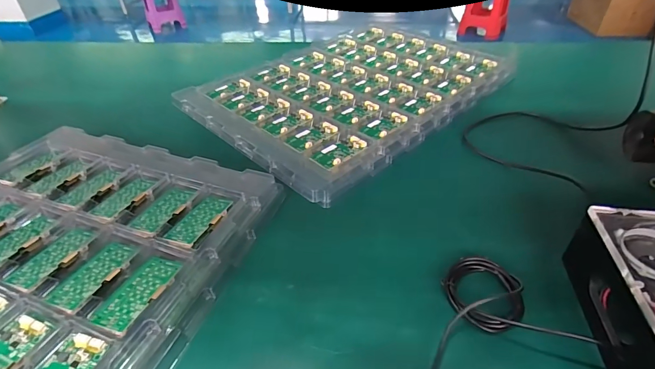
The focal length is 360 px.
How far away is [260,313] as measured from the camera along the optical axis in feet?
1.385

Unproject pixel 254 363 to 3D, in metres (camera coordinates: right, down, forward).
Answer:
(-0.080, 0.194, 0.389)

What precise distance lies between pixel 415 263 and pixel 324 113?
364mm

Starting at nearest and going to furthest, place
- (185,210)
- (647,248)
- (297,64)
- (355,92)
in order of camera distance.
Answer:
(647,248), (185,210), (355,92), (297,64)

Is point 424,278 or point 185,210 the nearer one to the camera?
point 424,278

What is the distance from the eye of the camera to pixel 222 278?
440 millimetres

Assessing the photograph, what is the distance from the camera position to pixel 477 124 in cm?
71.2

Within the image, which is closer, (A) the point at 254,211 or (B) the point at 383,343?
(B) the point at 383,343

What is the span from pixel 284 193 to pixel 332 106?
24.9cm

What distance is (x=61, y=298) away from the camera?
390 mm

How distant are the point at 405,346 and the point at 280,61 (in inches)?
28.43

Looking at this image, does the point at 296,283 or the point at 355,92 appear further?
the point at 355,92

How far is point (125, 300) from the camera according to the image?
0.389m

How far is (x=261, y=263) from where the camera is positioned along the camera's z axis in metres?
0.468

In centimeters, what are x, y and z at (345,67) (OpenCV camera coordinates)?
(4.4, -28.4, 86.6)

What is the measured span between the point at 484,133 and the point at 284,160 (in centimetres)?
38.8

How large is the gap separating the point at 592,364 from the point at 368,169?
0.366m

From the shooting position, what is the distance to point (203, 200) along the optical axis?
521mm

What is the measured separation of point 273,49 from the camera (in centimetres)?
119.9

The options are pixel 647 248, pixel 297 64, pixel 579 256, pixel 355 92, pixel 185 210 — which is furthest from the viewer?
pixel 297 64

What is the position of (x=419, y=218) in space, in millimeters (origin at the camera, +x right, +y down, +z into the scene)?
(135, 50, 526)

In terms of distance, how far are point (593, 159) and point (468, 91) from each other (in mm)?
253

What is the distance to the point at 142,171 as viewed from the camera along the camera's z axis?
22.87 inches
